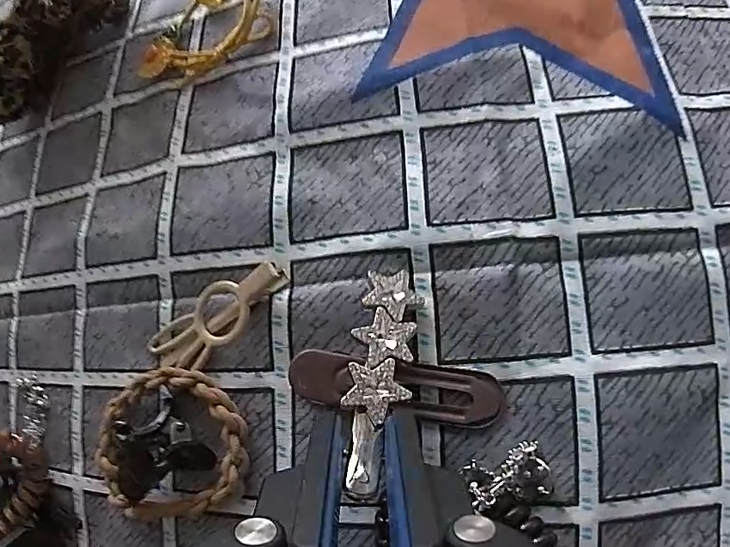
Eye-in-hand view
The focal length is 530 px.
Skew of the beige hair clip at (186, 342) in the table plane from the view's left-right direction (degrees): 34°
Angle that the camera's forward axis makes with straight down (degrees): 21°
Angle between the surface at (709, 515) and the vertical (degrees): 90°
